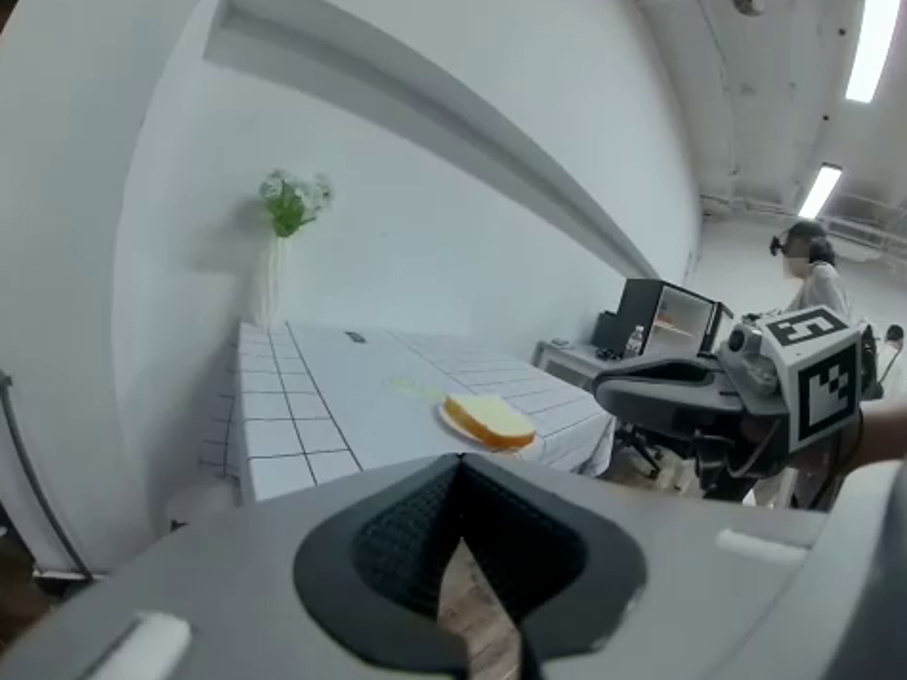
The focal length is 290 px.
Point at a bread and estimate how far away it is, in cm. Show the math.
Pixel: (482, 415)
Edges: (455, 396), (527, 444)
Size in the image = √((527 - 455)² + (444 - 396)²) = 87 px
Physical size ≈ 13.3 cm
Distance = focal length × physical size / size in the image = 290 × 13.3 / 87 = 44.3 cm
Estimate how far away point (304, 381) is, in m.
0.42
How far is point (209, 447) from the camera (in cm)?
57.3
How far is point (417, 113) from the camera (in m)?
0.69
